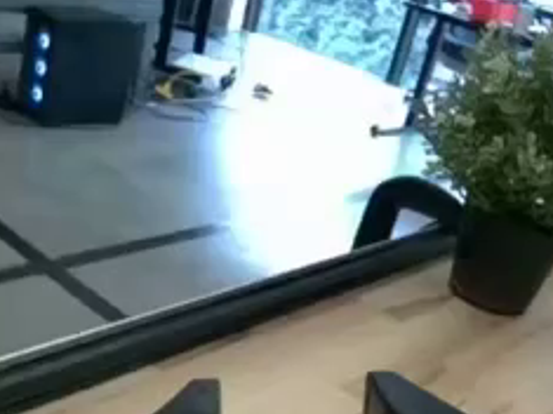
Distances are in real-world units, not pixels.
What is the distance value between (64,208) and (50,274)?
0.485 m

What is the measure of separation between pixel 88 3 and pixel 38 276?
5.674 feet

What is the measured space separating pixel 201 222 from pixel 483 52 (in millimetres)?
2236

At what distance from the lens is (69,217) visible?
2512mm

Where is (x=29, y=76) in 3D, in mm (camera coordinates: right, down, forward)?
(-1072, -560, 3282)

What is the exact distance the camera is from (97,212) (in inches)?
102.64

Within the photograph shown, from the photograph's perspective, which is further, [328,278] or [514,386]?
[328,278]

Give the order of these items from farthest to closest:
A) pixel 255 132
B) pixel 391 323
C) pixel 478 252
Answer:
pixel 255 132 > pixel 478 252 > pixel 391 323

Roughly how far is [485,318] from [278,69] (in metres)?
4.304

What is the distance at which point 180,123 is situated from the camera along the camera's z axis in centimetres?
383.3

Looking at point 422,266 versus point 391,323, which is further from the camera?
point 422,266

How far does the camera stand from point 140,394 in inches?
15.34

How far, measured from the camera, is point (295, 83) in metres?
4.710

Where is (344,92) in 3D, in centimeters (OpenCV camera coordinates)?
(39.3, -67.0, 469.1)

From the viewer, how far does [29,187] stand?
2.678 meters

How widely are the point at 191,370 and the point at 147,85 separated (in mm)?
3662

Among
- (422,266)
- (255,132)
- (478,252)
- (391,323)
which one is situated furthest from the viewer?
(255,132)

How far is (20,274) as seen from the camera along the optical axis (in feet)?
6.880

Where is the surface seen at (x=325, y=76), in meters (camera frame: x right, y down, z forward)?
(0.285, -0.783, 4.777)

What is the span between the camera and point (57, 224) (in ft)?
8.045

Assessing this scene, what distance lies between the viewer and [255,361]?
0.450 meters

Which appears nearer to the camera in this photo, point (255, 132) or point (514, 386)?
point (514, 386)

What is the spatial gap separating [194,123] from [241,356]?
137.78 inches
